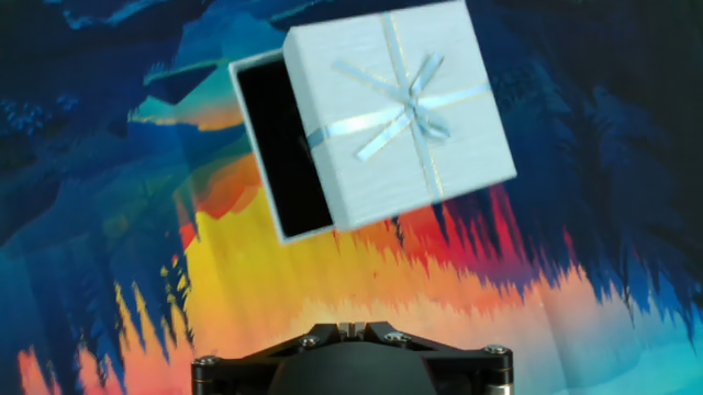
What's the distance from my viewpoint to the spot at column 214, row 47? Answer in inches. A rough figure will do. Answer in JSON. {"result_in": 18}
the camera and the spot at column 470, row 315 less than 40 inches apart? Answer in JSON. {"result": true}
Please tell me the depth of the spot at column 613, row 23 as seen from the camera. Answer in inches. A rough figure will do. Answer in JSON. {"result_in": 19}
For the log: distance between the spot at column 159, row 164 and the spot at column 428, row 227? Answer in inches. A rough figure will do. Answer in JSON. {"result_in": 10}
